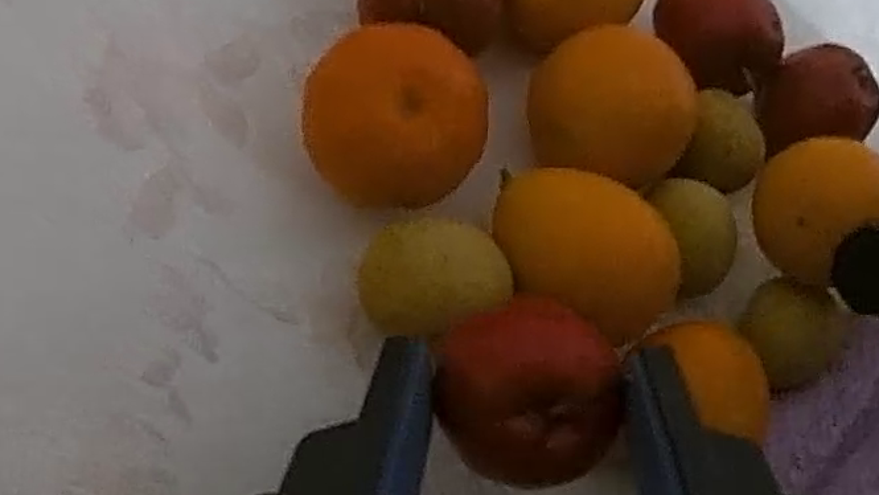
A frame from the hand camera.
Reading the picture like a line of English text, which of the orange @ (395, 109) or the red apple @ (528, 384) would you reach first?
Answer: the orange
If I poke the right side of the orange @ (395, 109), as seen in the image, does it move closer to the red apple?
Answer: no
